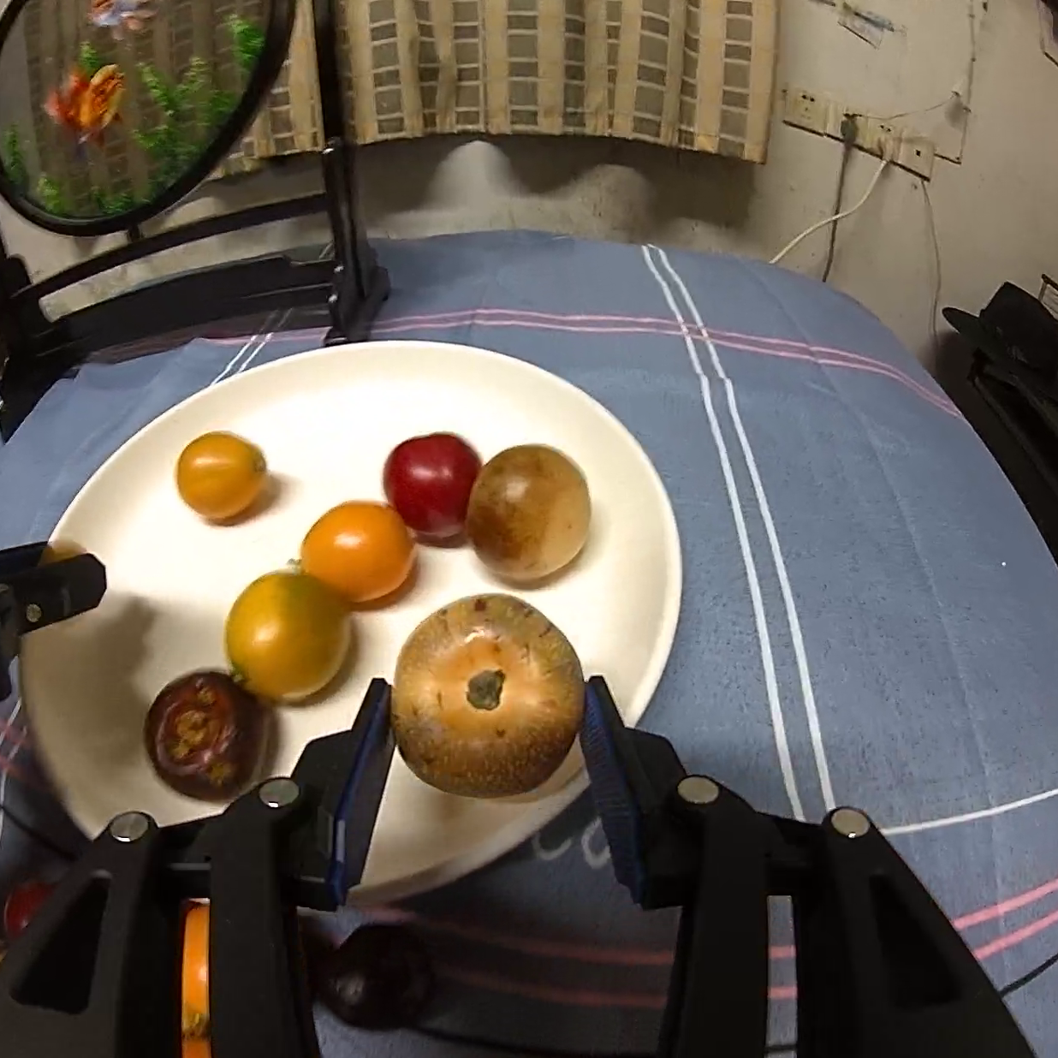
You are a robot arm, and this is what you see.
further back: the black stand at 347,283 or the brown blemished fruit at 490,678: black stand
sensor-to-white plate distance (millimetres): 246
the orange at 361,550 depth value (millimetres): 162
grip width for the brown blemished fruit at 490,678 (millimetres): 40
